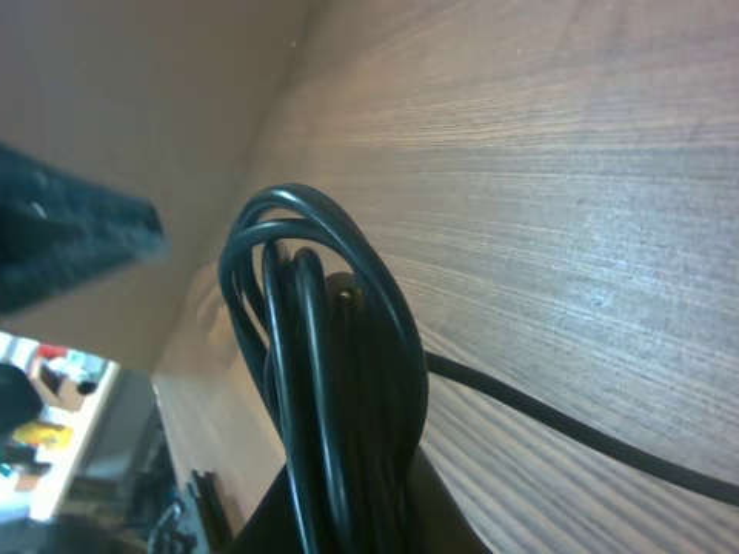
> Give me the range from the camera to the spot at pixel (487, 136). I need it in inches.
The camera is 12.8 inches from the spot at pixel (487, 136).
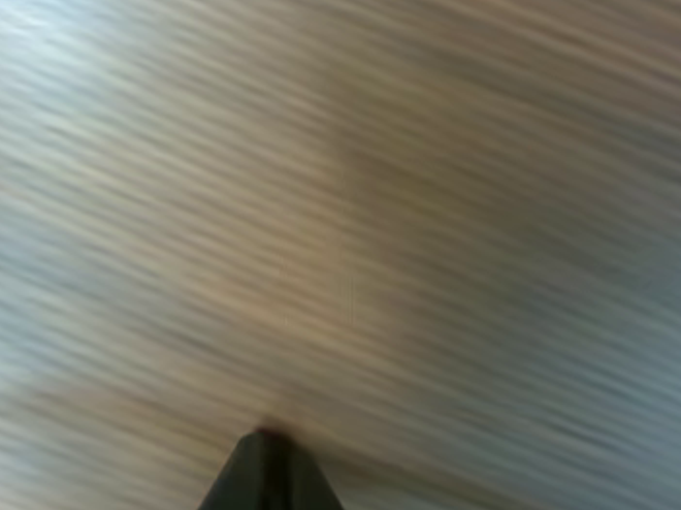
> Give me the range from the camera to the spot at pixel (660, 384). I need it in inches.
The camera is 4.0 inches from the spot at pixel (660, 384).
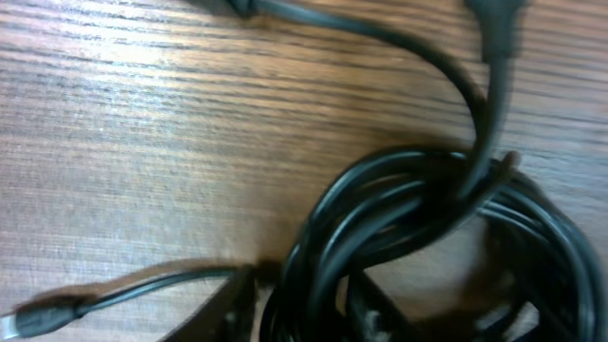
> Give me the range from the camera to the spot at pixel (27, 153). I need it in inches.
The camera is 3.7 inches from the spot at pixel (27, 153).
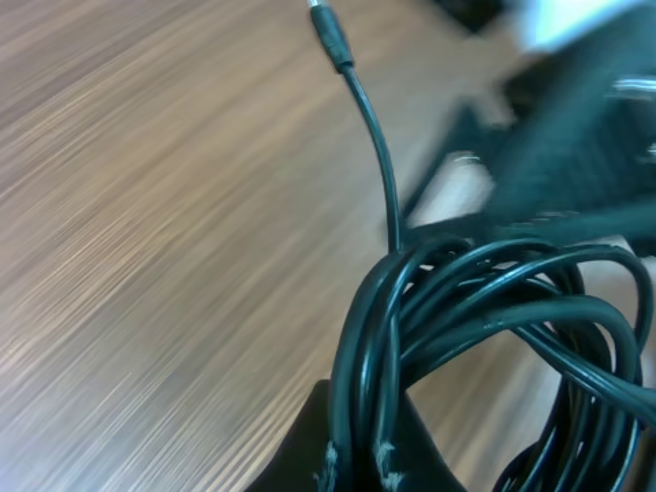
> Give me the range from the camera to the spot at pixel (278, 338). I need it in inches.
The camera is 11.8 inches from the spot at pixel (278, 338).
